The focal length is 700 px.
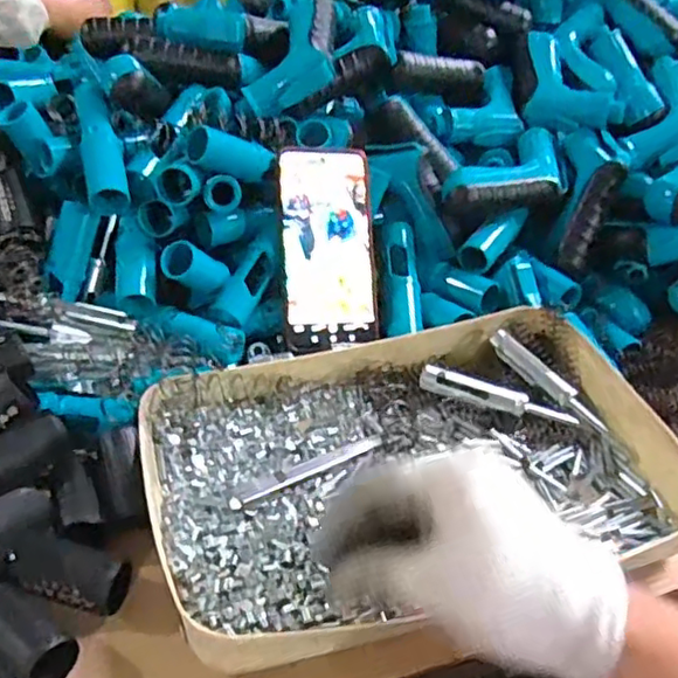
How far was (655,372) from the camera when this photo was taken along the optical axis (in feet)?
1.87

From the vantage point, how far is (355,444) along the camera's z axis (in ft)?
1.61

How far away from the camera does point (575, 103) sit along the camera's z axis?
0.65m

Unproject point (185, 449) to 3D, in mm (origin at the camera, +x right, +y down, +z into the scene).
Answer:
(-107, 77, 485)

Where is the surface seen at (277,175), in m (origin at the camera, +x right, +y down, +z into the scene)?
(-0.050, -0.131, 0.569)

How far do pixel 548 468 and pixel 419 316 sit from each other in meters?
0.17

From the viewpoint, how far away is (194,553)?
387 millimetres

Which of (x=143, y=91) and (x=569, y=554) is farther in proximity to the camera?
(x=143, y=91)

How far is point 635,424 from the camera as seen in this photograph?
1.614 ft

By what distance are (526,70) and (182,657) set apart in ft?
1.95

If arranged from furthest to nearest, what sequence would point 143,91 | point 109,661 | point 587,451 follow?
point 143,91, point 587,451, point 109,661

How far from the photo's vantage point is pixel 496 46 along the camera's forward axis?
2.341ft

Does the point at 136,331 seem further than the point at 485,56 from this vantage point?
No

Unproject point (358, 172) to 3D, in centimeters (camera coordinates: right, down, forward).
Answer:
(1.6, -13.7, 58.5)

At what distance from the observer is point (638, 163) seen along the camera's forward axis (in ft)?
2.10

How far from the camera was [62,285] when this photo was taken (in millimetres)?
545

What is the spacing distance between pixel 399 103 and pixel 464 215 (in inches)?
4.64

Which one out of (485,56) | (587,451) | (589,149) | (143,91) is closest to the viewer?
(587,451)

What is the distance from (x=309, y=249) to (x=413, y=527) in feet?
1.04

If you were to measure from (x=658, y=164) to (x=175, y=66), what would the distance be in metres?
0.43

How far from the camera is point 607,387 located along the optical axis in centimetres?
51.8

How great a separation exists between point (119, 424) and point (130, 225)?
6.85 inches

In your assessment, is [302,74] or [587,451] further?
[302,74]
